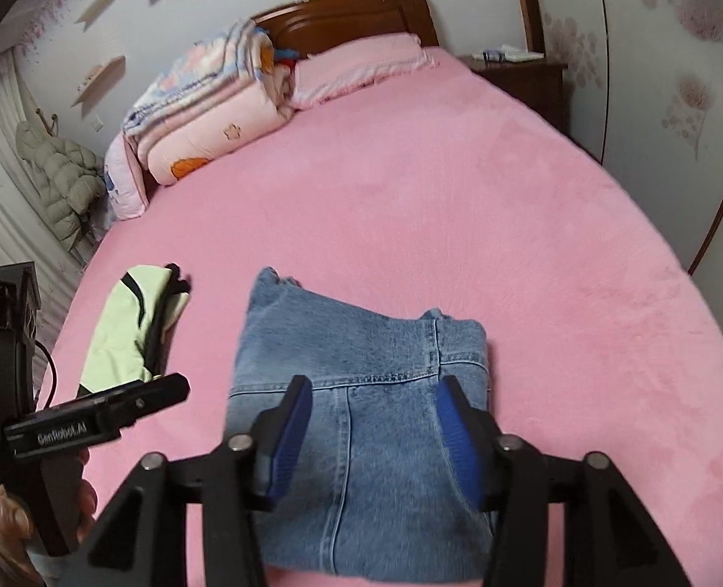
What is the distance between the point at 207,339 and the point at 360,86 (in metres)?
1.100

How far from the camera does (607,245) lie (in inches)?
11.92

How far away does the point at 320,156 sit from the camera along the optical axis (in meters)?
0.709

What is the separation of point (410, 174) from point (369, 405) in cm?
41.3

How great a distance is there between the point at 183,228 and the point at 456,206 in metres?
0.705

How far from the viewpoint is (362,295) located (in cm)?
38.9

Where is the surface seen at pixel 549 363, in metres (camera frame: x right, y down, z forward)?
(0.179, 0.067, 0.253)

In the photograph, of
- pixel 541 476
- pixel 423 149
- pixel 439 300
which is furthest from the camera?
pixel 423 149

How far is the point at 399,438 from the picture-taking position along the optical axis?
0.254m

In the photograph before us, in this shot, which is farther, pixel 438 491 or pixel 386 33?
pixel 386 33

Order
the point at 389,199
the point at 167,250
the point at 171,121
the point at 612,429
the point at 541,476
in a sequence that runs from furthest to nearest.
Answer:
the point at 171,121 > the point at 167,250 > the point at 389,199 > the point at 612,429 > the point at 541,476

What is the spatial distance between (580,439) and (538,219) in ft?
0.951

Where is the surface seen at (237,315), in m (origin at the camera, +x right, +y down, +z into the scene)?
(-0.188, 0.032, 0.442)

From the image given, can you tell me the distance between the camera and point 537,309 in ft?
0.963

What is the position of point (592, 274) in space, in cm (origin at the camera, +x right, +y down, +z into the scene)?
(26.8, -2.4, 29.0)

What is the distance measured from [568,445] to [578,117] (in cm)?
165.5

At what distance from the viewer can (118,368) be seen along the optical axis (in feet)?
1.417

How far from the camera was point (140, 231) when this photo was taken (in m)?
0.919

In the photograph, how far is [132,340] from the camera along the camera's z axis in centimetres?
44.1

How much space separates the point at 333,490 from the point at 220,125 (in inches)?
45.93

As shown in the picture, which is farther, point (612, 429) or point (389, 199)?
point (389, 199)

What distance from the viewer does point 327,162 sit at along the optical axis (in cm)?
67.4

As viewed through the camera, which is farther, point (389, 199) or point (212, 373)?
point (389, 199)
